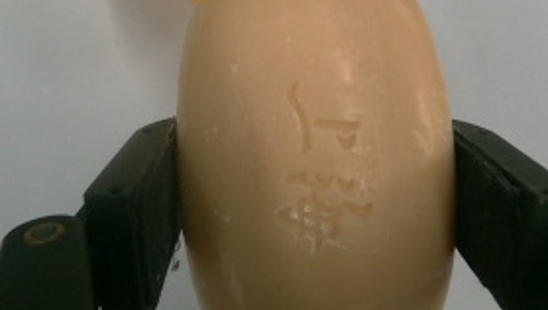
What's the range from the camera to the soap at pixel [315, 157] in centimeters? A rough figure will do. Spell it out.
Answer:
eight centimetres
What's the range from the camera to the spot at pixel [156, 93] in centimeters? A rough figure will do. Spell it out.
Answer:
eighteen centimetres
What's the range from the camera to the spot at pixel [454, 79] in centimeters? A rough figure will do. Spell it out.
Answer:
nineteen centimetres
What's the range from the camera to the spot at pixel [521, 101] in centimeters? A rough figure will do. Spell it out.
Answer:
nineteen centimetres
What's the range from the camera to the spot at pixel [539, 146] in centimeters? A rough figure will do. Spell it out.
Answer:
nineteen centimetres
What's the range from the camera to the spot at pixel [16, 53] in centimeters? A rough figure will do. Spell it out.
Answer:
seventeen centimetres
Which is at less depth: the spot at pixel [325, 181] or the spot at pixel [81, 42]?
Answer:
the spot at pixel [325, 181]
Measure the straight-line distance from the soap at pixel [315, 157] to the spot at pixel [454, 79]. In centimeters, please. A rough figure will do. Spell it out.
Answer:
fourteen centimetres
